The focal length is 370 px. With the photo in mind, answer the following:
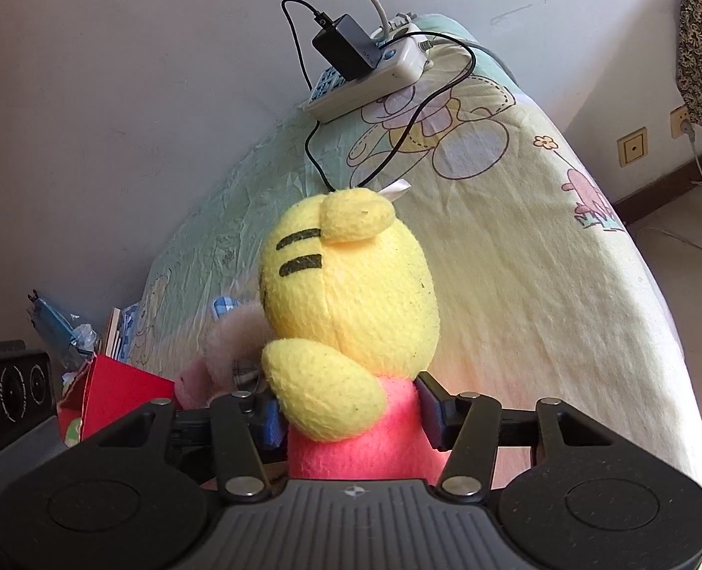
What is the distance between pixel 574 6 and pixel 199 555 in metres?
0.698

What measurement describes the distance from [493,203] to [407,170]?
0.311ft

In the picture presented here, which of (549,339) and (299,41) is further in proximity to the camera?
(299,41)

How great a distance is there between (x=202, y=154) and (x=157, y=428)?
24.66 inches

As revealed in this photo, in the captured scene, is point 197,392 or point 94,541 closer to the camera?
point 94,541

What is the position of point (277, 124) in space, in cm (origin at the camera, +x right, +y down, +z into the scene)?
(-12.1, -26.6, 56.8)

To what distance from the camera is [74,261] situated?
2.508 feet

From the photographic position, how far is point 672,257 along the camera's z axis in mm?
680

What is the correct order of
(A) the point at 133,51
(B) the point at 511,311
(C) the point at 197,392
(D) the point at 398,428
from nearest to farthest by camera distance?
(D) the point at 398,428 → (B) the point at 511,311 → (C) the point at 197,392 → (A) the point at 133,51

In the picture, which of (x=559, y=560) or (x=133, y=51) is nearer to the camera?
(x=559, y=560)

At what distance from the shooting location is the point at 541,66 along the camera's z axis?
1.578 feet

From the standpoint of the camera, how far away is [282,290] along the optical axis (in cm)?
11.6

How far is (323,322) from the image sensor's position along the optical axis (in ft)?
0.363

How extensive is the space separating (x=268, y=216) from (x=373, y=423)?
1.202 ft

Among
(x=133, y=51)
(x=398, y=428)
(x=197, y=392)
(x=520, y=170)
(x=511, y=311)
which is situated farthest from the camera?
(x=133, y=51)

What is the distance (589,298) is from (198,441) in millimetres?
177

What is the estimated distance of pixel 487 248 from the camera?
213 millimetres

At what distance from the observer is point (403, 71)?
333mm

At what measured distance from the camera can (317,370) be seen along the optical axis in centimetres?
10.3

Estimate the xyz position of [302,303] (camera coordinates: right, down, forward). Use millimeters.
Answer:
(-15, 6, 113)

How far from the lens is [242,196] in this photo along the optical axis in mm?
532

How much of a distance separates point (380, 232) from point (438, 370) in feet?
0.365

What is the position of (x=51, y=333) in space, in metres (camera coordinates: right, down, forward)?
(-0.965, 0.153, 0.901)
